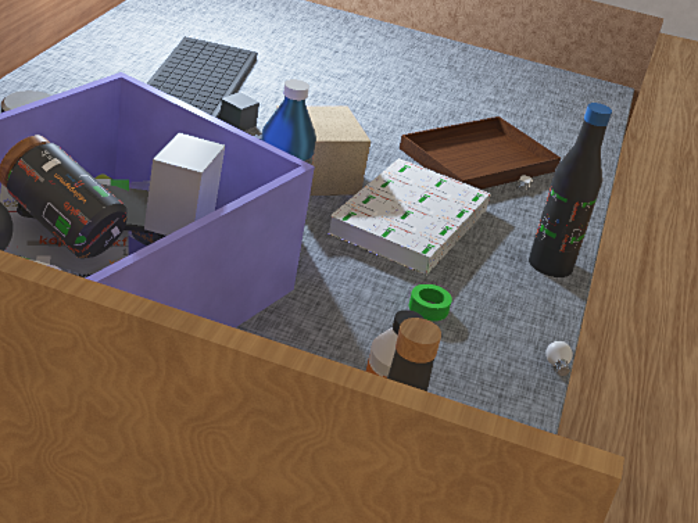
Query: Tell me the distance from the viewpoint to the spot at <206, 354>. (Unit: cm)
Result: 69 cm or so.
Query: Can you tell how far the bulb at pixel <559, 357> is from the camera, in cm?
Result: I'd say 126 cm.
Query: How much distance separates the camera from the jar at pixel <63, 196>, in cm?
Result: About 109 cm from the camera.
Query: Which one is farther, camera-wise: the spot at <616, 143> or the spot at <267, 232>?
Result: Looks like the spot at <616, 143>.
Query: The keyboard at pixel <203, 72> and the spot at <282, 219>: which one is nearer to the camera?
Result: The spot at <282, 219> sits closer.
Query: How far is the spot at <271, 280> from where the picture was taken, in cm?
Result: 127 cm from the camera.
